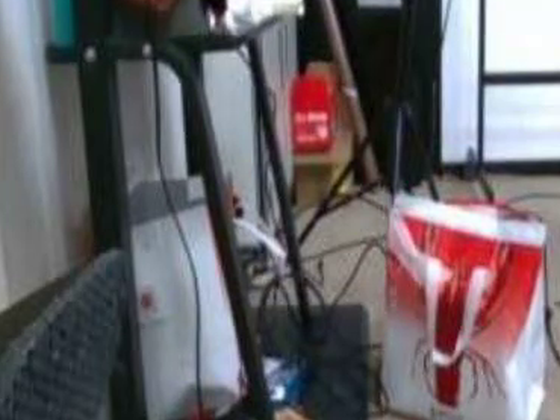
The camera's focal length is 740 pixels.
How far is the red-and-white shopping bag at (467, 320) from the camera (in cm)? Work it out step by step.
Real size ≈ 28.6 cm
Endpoints: (386, 317), (544, 323)
Size in pixels = √((544 − 386)² + (323 − 317)²) = 158 px
Distance from the camera = focal length × real size / size in pixels = 740 × 28.6 / 158 = 133.9 cm
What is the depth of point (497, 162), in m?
2.96
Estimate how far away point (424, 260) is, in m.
1.33
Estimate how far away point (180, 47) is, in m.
0.95
